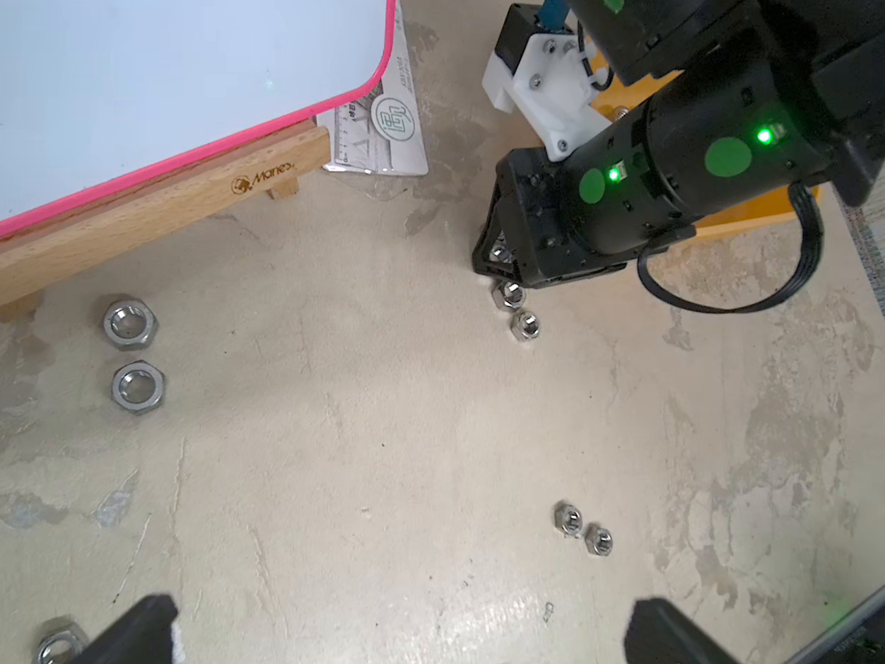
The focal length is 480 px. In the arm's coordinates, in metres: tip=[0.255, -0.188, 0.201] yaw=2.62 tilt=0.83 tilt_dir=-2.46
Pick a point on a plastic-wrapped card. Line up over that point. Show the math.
Plastic-wrapped card: at (382, 130)
Going straight down, the gripper lands at: (293, 547)
Error right in the image ≈ 0.041 m
Error up in the image ≈ 0.251 m
Image right, in the arm's axes = (cos(yaw), sin(yaw)) = (cos(2.62), sin(2.62)) = (-0.867, 0.498)
Image up, in the arm's axes = (-sin(yaw), cos(yaw)) = (-0.498, -0.867)
Move = error right × image right + error up × image up = 0.041 × (-0.867, 0.498) + 0.251 × (-0.498, -0.867) = (-0.161, -0.197) m
Target = tip + move = (0.255, -0.188) + (-0.161, -0.197) = (0.094, -0.385) m
Distance to move = √((-0.161)² + (-0.197)²) = 0.254 m
Already lined up (within 0.02 m)? 0.254 ≥ 0.02, so no
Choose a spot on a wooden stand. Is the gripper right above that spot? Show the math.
Wooden stand: at (120, 226)
Going straight down, the gripper lands at: (293, 547)
Error right in the image ≈ -0.091 m
Error up in the image ≈ 0.132 m
Image right, in the arm's axes = (cos(yaw), sin(yaw)) = (cos(2.62), sin(2.62)) = (-0.867, 0.498)
Image up, in the arm's axes = (-sin(yaw), cos(yaw)) = (-0.498, -0.867)
Move = error right × image right + error up × image up = -0.091 × (-0.867, 0.498) + 0.132 × (-0.498, -0.867) = (0.013, -0.160) m
Target = tip + move = (0.255, -0.188) + (0.013, -0.160) = (0.268, -0.348) m
Distance to move = √(0.013² + (-0.160)²) = 0.161 m
Lined up (within 0.02 m)? 0.161 ≥ 0.02, so no
